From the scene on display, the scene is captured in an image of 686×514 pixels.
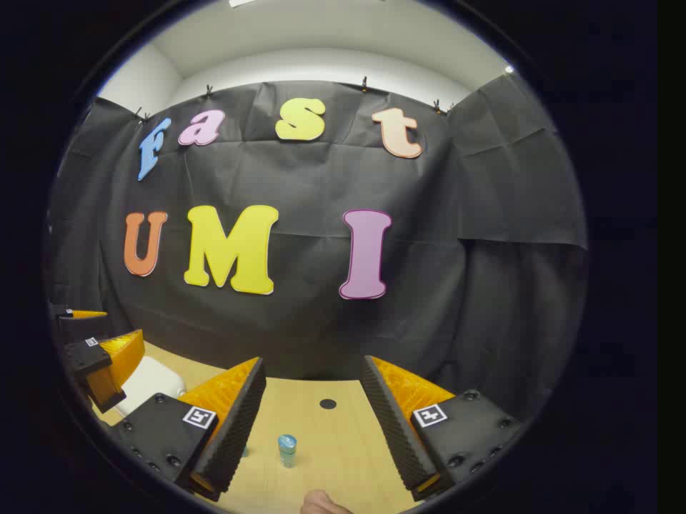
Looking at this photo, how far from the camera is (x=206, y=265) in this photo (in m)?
0.716

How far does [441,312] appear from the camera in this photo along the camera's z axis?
0.819m

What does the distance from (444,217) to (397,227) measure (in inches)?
8.90

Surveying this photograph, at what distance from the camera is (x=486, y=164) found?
2.456 feet

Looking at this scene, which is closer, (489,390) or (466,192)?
(489,390)

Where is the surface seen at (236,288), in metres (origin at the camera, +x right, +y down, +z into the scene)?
(-0.354, 0.113, 0.719)

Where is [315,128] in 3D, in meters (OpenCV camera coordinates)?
(-0.084, -0.571, 0.780)

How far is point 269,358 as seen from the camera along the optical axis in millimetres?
747

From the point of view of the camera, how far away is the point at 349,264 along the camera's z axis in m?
0.759

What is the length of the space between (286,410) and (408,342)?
1.678ft

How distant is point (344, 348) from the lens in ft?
2.535

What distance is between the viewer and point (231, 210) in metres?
0.729

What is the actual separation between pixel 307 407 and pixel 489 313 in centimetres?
74.5

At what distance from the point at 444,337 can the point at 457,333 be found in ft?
0.241

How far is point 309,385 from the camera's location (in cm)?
72.3
